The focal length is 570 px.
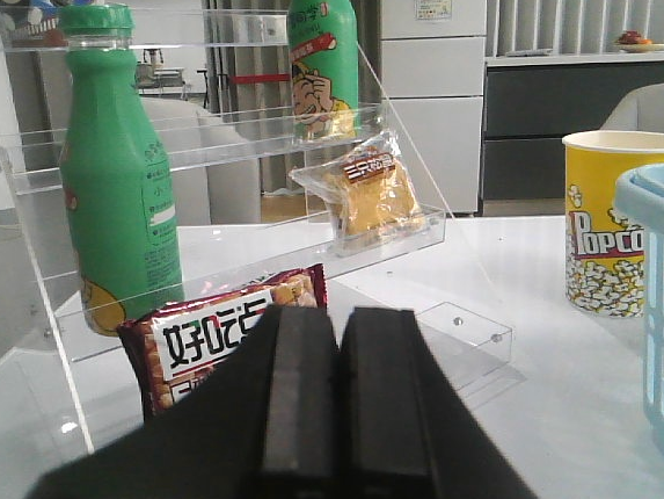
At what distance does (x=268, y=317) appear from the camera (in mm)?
110

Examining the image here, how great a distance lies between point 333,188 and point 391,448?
41.6cm

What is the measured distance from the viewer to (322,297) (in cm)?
41.6

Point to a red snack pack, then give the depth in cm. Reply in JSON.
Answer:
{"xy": [219, 337], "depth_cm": 36.1}

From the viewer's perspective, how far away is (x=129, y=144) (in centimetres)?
34.8

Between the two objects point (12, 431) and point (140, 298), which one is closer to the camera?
point (140, 298)

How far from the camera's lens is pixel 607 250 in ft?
1.848

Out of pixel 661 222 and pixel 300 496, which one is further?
pixel 661 222

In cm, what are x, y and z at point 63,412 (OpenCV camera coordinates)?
(-21.9, 13.2, 47.8)

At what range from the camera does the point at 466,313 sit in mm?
612

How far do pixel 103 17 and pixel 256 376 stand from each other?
303 mm

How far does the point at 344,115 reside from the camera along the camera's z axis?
0.528 m

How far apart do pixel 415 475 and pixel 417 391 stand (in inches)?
0.72

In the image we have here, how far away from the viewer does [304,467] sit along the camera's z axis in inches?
2.88

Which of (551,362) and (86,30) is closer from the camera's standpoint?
(86,30)

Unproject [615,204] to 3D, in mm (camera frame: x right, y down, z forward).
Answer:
(186, -29, 370)

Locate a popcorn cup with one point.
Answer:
[612, 222]

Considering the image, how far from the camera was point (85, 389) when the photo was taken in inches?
20.10

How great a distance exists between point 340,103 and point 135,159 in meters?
0.234

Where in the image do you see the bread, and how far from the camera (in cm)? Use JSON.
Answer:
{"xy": [370, 197], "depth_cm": 49.2}
